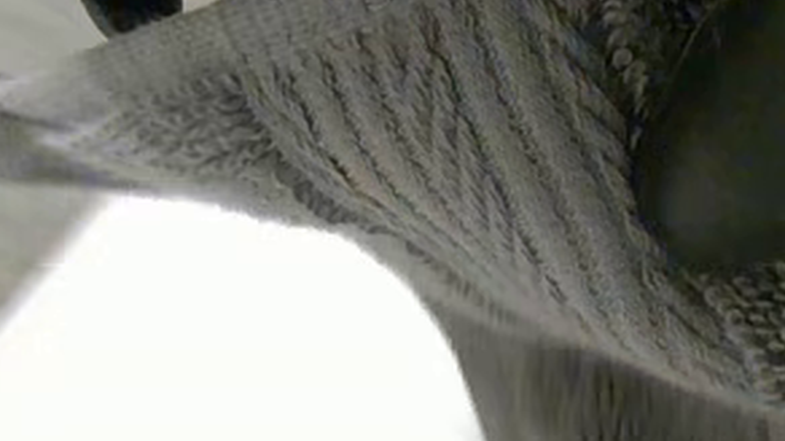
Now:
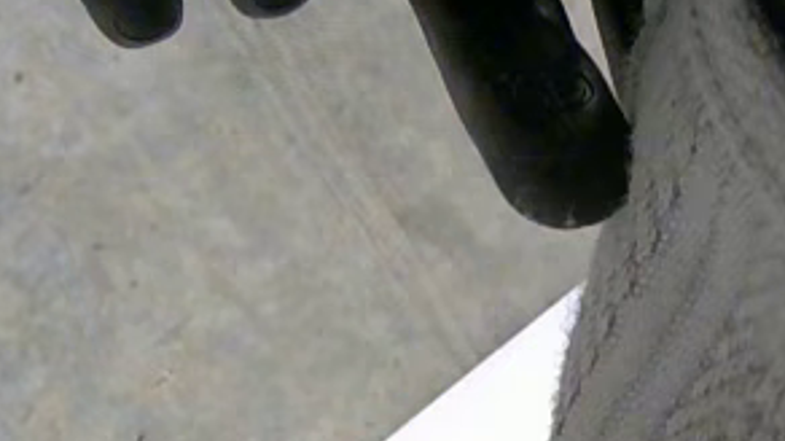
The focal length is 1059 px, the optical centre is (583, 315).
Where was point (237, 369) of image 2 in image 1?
[17, 40]
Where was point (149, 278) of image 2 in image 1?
out of view
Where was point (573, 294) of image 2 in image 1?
out of view
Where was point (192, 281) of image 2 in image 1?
out of view
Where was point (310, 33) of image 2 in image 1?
out of view
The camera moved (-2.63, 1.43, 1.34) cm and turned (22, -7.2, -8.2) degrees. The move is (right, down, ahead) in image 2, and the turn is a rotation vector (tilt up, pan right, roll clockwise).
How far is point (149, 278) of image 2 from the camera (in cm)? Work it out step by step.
In image 1: out of view, so can't triangulate
Estimated depth ~ 65.7 cm
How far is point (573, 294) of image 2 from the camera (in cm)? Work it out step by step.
In image 1: out of view, so can't triangulate
Estimated depth ~ 78.4 cm
